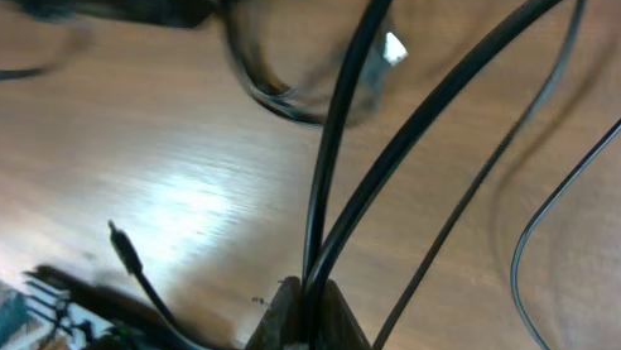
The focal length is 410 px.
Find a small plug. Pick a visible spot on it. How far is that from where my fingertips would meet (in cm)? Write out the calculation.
Where the fingertips would meet: pixel (313, 298), depth ≈ 9.5 cm
Small plug: pixel (134, 267), depth ≈ 41.7 cm
Ahead = object depth − fingertip depth = 41.7 − 9.5 = 32.2 cm
Right of the fingertips ≈ -18.4 cm
Down from the fingertips ≈ 8.7 cm
Total distance = √(ahead² + right² + down²) = √(32.2² + (-18.4)² + 8.7²) = 38.1 cm
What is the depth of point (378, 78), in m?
0.264
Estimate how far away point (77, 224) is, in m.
0.466
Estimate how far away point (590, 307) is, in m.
0.230
